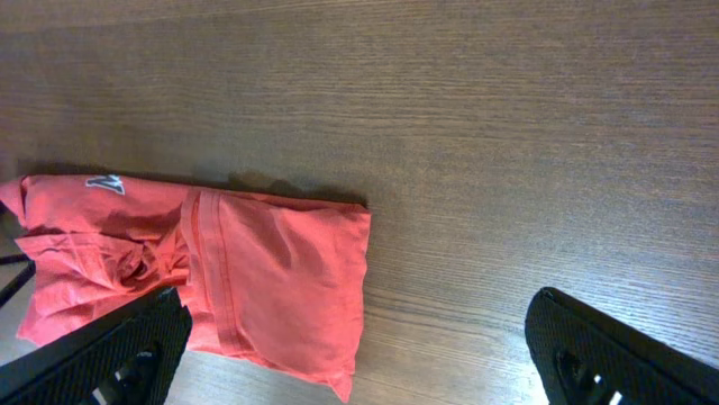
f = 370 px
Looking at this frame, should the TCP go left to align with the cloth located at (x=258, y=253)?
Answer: Yes.
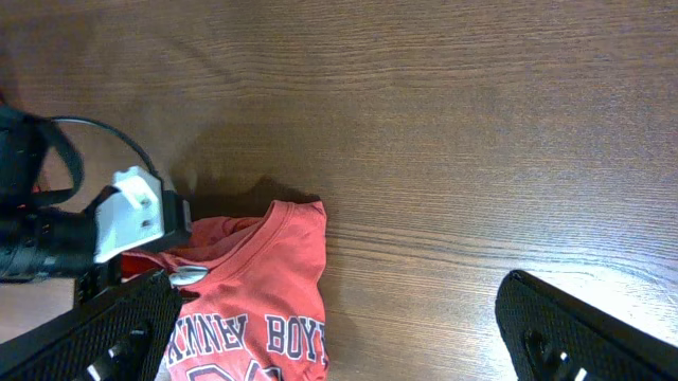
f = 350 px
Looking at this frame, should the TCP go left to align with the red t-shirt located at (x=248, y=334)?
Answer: Yes.
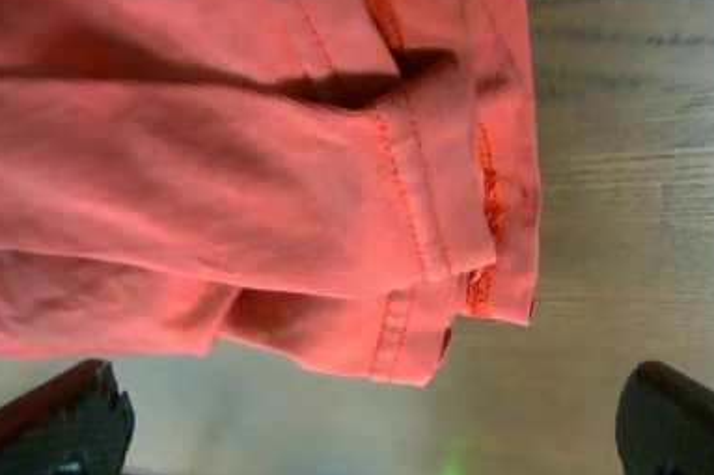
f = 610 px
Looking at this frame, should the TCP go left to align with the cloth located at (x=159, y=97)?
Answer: Yes.
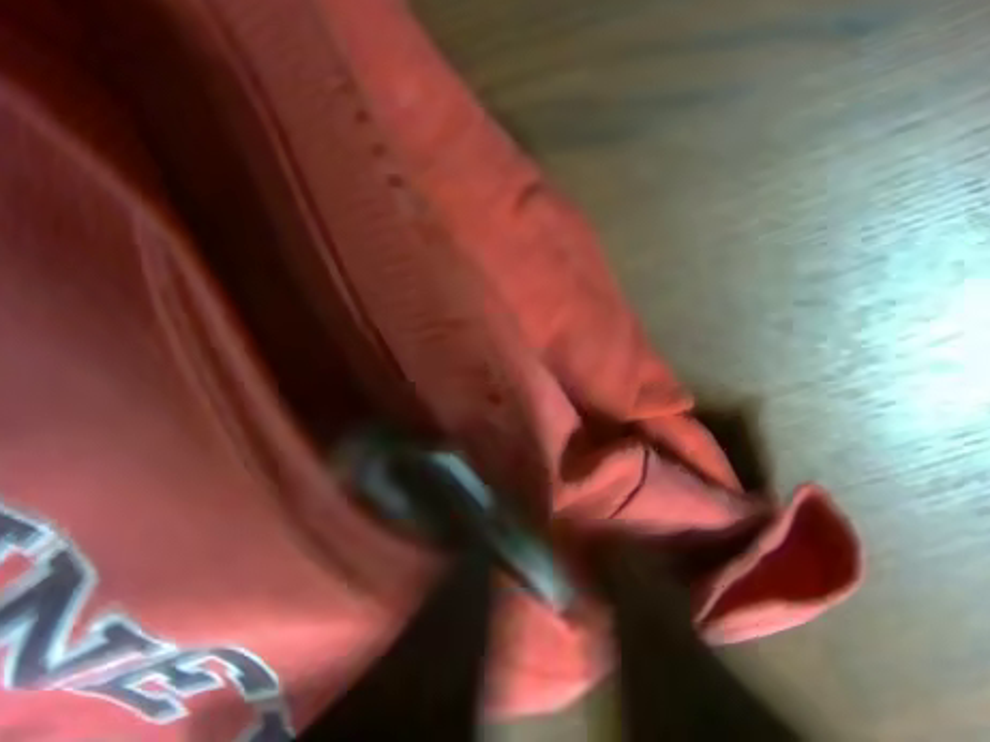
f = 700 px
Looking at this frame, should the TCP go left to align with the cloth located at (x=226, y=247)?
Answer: Yes.
